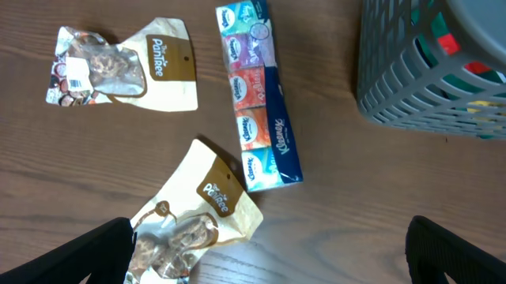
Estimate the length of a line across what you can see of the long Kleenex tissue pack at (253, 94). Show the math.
True span ≈ 6.6 cm
Edge pixels: (233, 99), (282, 89)
Span in the image = √((282 − 233)² + (99 − 89)²) = 50 px
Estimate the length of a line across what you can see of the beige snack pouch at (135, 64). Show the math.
True span ≈ 21.0 cm
Edge pixels: (52, 64), (194, 64)
Span in the image = 194 − 52 = 142 px
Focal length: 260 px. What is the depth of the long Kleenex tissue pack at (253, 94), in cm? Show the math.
Distance = focal length × true span / span in the image = 260 × 6.6 / 50 = 34.3 cm
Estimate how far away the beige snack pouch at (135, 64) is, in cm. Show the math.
Distance = focal length × true span / span in the image = 260 × 21.0 / 142 = 38.5 cm
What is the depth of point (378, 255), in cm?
35.8
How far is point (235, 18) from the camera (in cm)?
36.0
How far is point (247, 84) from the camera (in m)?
0.336
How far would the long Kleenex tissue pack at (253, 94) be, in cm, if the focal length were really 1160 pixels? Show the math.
Distance = focal length × true span / span in the image = 1160 × 6.6 / 50 = 153.1 cm
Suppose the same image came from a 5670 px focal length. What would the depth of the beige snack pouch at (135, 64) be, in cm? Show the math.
Distance = focal length × true span / span in the image = 5670 × 21.0 / 142 = 838.5 cm
